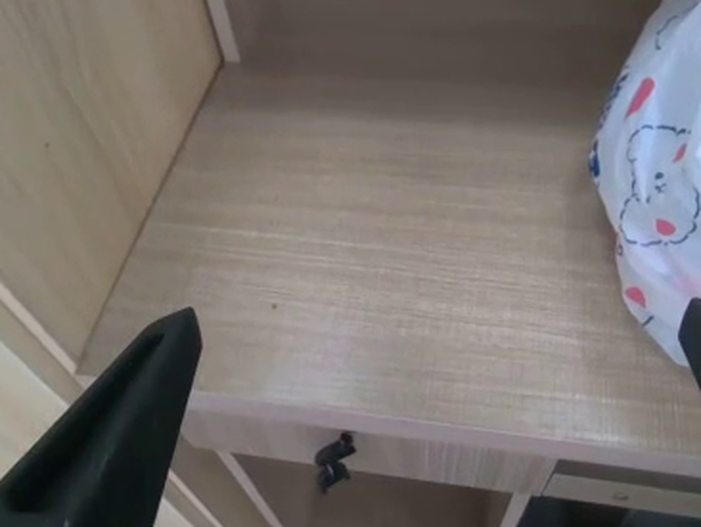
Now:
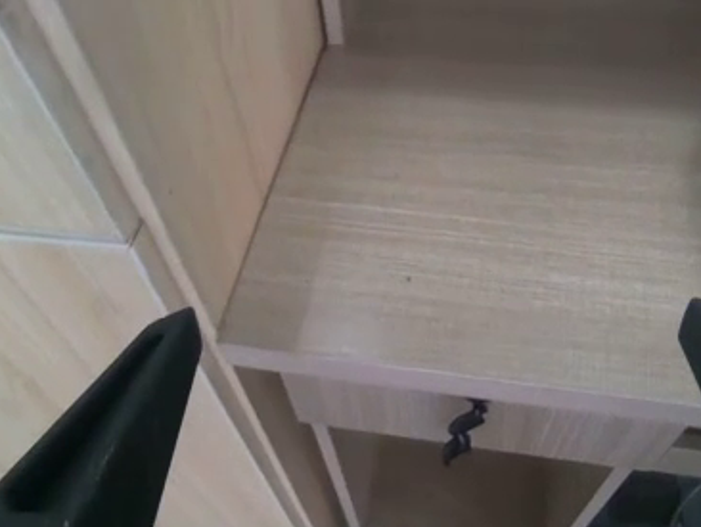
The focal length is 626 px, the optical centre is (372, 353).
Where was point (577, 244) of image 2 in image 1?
[450, 269]
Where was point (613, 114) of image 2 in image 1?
[504, 133]
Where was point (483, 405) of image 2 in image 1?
[349, 435]
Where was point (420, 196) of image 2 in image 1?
[298, 220]
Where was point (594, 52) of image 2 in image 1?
[493, 70]
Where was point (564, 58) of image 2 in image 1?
[462, 76]
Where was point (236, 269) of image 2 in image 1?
[102, 297]
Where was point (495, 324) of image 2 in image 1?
[356, 353]
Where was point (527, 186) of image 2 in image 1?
[407, 209]
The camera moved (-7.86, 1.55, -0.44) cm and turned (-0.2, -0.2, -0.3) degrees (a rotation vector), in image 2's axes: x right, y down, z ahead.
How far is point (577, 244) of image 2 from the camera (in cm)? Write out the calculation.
Match in image 1: (450, 269)
Lens distortion: small
Corrected for the turn = (450, 269) rotated by (0.2, 0.2, 0.3) degrees = (453, 267)
Shift in x = 453 − 577 = -124 px
Pixels from centre = 453 − 372 = 81 px
Depth = (focal length × move right − pixels from centre × move ahead) ÷ shift = (626 × (-7.86) − 81 × (-0.44)) ÷ (-124) = (-4920.36 − (-35.64)) ÷ (-124) = -4884.72 ÷ (-124) = 39.4 cm
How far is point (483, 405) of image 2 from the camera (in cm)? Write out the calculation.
Match in image 1: (349, 435)
Lens distortion: small
Corrected for the turn = (349, 435) rotated by (0.2, 0.2, 0.3) degrees = (351, 433)
Shift in x = 351 − 483 = -132 px
Pixels from centre = 351 − 372 = -21 px
Depth = (focal length × move right − pixels from centre × move ahead) ÷ shift = (626 × (-7.86) − (-21) × (-0.44)) ÷ (-132) = (-4920.36 − 9.24) ÷ (-132) = -4929.6 ÷ (-132) = 37.3 cm
